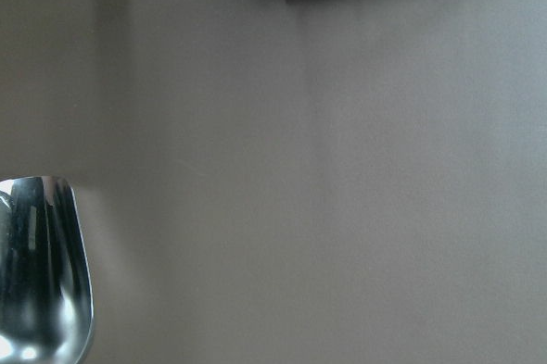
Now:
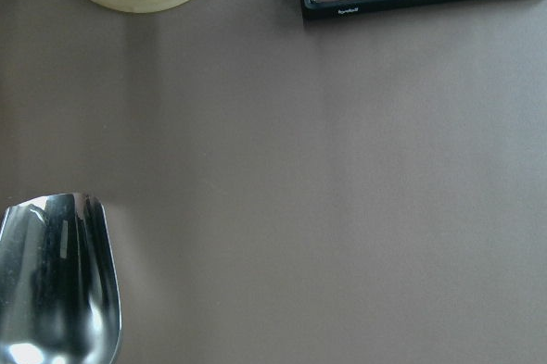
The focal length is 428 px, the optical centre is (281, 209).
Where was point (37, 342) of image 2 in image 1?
[6, 332]
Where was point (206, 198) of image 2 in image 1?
[183, 180]
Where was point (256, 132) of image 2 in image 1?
[235, 110]
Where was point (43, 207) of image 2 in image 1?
[9, 192]
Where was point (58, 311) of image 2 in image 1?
[29, 301]
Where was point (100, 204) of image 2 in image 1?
[70, 187]
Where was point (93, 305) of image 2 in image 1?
[64, 294]
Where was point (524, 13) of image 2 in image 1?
out of view
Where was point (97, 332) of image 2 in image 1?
[70, 321]
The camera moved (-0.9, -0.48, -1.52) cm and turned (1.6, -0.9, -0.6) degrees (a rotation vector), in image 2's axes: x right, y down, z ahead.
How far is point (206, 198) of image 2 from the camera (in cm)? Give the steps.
Match in image 1: (183, 180)
Lens distortion: small
Corrected for the turn = (183, 180) rotated by (-1.6, 0.9, 0.6) degrees = (190, 191)
Parallax in x = 190 − 206 = -16 px
Pixels from centre = 190 − 281 = -91 px
Depth = (focal length × move right − pixels from centre × move ahead) ÷ parallax = (428 × (-0.9) − (-91) × (-1.52)) ÷ (-16) = (-385.2 − 138.32) ÷ (-16) = -523.52 ÷ (-16) = 32.7 cm
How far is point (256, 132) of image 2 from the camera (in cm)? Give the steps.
Match in image 1: (235, 110)
Lens distortion: small
Corrected for the turn = (235, 110) rotated by (-1.6, 0.9, 0.6) degrees = (243, 122)
Parallax in x = 243 − 256 = -13 px
Pixels from centre = 243 − 281 = -38 px
Depth = (focal length × move right − pixels from centre × move ahead) ÷ parallax = (428 × (-0.9) − (-38) × (-1.52)) ÷ (-13) = (-385.2 − 57.76) ÷ (-13) = -442.96 ÷ (-13) = 34.1 cm
